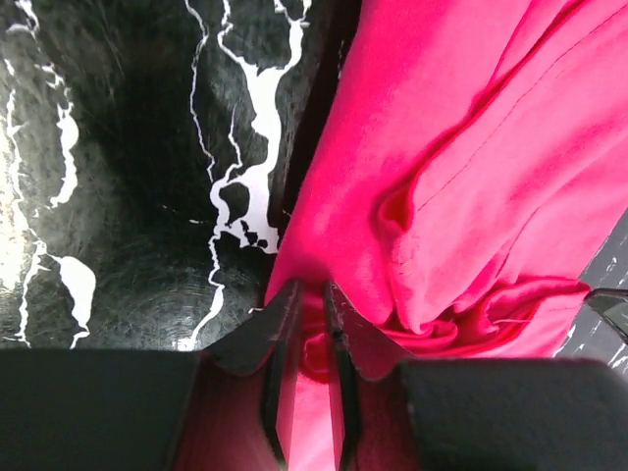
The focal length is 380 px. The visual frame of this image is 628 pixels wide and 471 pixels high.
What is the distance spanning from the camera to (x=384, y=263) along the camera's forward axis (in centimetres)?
14.5

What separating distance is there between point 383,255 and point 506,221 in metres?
0.065

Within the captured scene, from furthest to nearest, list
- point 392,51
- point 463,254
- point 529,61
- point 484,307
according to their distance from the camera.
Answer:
point 484,307, point 463,254, point 529,61, point 392,51

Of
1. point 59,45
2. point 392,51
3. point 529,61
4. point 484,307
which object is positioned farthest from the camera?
point 484,307

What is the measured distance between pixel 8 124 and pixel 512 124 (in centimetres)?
15.7

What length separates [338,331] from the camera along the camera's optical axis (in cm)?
9.3

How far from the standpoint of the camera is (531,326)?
22.6 cm

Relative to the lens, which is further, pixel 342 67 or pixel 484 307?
pixel 484 307

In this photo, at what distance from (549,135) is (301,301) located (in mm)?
124

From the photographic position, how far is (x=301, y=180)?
5.12 inches

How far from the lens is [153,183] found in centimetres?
11.0

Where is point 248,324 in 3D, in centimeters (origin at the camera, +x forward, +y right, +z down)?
(9.7, -1.7, 2.2)

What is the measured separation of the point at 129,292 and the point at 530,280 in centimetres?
20.7

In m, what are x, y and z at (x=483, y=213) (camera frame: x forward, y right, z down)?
(0.161, 0.071, -0.011)

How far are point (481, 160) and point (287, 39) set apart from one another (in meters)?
0.083

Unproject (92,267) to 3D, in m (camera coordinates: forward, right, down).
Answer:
(0.114, -0.067, 0.008)

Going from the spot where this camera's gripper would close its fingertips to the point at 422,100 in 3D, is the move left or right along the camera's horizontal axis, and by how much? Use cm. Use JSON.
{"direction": "right", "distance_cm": 3.5}

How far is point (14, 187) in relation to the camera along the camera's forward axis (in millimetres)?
96

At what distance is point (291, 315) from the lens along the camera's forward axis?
110 mm

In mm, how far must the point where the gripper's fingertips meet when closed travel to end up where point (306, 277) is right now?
10

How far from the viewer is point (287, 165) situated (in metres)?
0.125

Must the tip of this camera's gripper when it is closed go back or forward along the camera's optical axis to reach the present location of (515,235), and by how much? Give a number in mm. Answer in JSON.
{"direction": "forward", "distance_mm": 33}

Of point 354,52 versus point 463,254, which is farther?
point 463,254

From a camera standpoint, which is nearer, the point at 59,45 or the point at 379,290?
the point at 59,45

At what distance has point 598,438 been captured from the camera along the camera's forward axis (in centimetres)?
3.0

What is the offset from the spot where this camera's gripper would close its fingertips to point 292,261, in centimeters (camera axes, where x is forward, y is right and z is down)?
(-1.4, -0.6, -1.1)
